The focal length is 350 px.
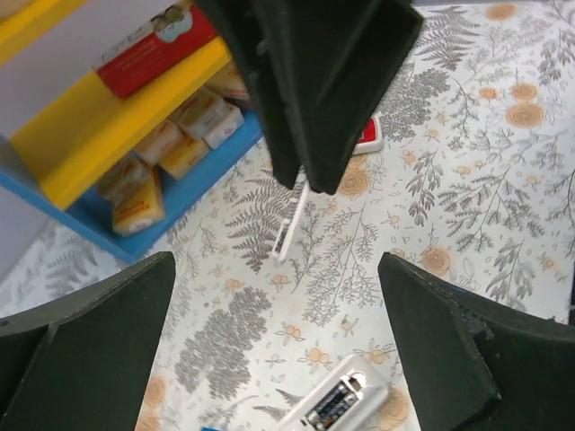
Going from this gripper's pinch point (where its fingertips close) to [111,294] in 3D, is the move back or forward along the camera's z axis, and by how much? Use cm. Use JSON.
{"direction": "back", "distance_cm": 5.3}

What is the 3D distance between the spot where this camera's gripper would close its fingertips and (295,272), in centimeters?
25.8

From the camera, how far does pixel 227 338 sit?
1.266 ft

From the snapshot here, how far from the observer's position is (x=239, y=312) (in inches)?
15.67

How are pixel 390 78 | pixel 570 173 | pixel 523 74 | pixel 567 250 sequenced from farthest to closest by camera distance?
pixel 523 74, pixel 570 173, pixel 567 250, pixel 390 78

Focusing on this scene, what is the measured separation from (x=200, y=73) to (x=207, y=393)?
14.11 inches

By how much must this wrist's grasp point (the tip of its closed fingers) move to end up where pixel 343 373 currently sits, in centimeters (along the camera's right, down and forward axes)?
(5.8, 12.0, 16.5)

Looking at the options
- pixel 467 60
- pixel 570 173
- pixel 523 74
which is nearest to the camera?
pixel 570 173

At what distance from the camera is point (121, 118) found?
417 mm

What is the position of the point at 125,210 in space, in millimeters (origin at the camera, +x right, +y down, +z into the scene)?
(-214, -11, 483)

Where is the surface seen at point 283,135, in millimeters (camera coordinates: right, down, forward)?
(1, -40, 169)

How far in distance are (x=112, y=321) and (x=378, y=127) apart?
16.73 inches

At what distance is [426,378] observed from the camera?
0.340 ft

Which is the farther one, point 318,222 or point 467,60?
point 467,60

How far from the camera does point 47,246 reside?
558 millimetres

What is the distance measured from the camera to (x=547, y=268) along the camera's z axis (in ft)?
1.07

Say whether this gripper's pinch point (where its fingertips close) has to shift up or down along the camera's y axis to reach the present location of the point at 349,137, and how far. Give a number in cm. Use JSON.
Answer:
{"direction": "up", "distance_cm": 5.3}

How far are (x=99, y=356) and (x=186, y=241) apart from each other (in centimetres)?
39.5

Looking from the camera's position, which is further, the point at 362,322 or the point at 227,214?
the point at 227,214

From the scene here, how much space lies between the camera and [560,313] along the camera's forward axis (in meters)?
0.30

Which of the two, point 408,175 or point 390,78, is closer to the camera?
point 390,78

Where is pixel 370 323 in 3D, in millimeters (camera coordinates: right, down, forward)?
(90, 104, 350)

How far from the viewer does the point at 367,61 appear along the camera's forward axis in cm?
14.6

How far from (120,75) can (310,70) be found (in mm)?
365

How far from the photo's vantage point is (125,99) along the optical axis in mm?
436

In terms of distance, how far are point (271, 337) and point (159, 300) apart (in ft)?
0.85

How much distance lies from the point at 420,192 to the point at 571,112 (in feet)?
0.64
